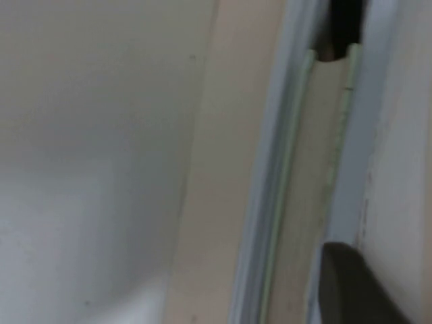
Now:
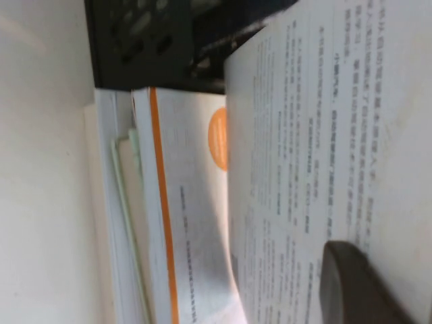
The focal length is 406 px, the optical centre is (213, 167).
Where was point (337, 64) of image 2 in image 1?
out of view
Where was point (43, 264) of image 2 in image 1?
[128, 235]
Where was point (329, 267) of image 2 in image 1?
on the gripper
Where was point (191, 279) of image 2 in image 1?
hidden
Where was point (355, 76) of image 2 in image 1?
out of view
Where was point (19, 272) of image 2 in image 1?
[100, 246]
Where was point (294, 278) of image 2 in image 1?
out of view
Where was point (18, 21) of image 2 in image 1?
out of view
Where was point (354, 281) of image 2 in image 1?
on the gripper
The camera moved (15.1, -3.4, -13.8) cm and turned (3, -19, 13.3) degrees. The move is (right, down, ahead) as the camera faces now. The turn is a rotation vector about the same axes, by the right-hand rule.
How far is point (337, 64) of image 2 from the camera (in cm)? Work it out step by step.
Same point in image 1: out of view, so can't triangulate
Depth by eye ~ 10.8 cm
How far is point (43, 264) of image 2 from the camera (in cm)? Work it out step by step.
Same point in image 1: (128, 235)
Lens distortion: small
Without the rotation = (128, 235) rotated by (-3, 19, -13.3) degrees = (283, 259)
Parallax in x = 283 - 43 = 240 px
Pixels from centre = 283 - 213 = 70 px
Depth = (focal length * move right - pixels from centre * move ahead) / parallax = (406 * 15.1 - 70 * (-13.8)) / 240 = (6130.6 - (-966)) / 240 = 7096.6 / 240 = 29.6 cm
